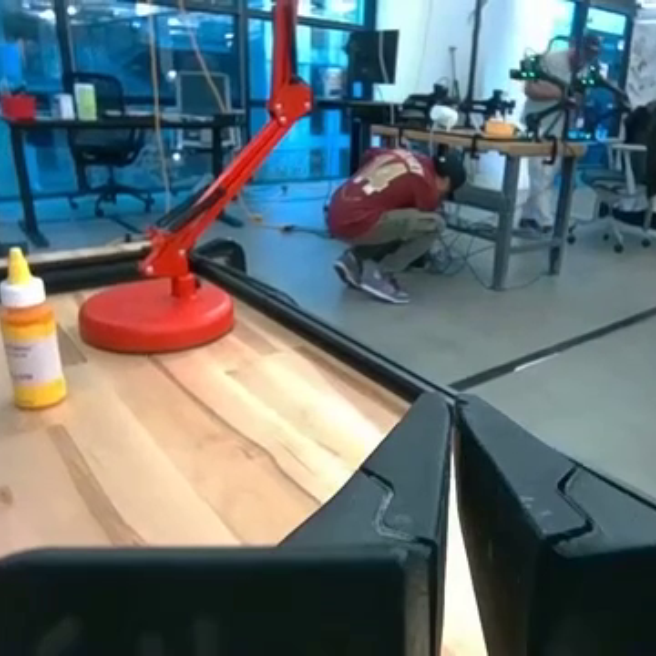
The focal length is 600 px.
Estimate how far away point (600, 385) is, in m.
2.137
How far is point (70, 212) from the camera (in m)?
3.675
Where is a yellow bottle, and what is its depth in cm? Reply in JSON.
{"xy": [26, 312], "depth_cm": 42.5}
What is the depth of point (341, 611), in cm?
3.5
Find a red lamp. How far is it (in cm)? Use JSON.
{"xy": [166, 312], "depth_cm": 58.1}
